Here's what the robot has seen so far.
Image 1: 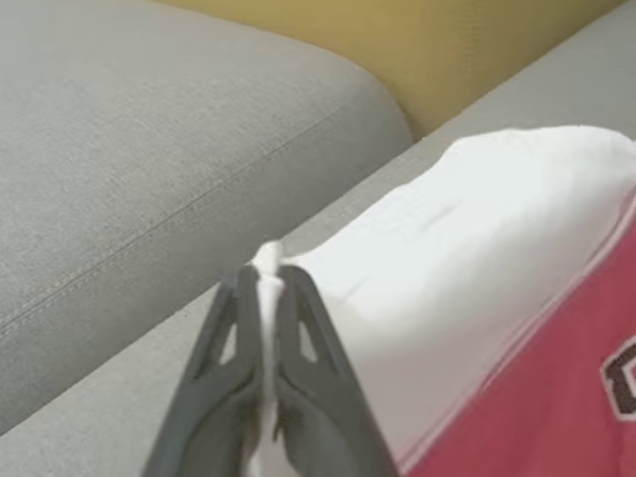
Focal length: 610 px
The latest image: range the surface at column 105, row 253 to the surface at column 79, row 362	80 millimetres
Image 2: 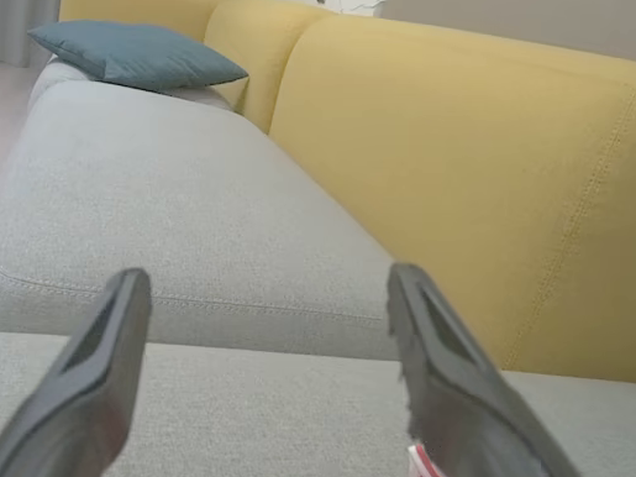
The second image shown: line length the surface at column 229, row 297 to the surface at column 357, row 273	183 millimetres
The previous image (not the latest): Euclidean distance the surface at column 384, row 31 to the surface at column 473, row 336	516 millimetres
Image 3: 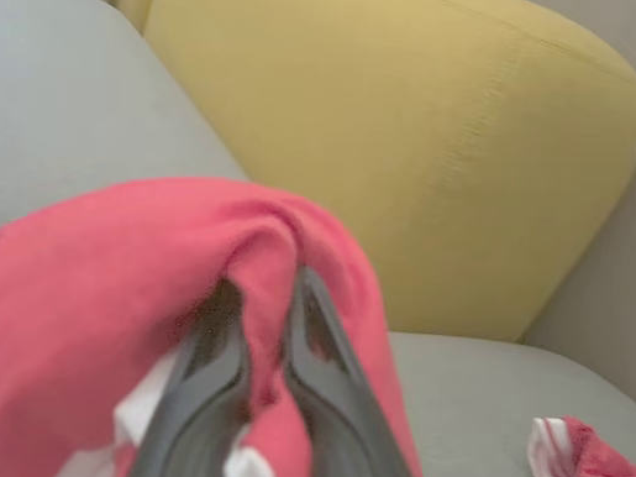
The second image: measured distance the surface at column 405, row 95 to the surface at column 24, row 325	706 millimetres
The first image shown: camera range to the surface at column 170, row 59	604 millimetres
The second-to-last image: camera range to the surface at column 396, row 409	446 millimetres
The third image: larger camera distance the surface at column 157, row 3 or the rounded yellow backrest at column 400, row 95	The surface at column 157, row 3
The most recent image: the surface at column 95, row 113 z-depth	711 millimetres
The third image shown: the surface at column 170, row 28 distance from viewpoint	1302 millimetres
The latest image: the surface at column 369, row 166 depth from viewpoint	686 millimetres
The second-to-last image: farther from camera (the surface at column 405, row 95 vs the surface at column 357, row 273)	The surface at column 405, row 95
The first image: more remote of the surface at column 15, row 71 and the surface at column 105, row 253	The surface at column 15, row 71
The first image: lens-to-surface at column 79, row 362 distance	415 millimetres
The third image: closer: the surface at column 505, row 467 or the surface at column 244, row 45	The surface at column 505, row 467
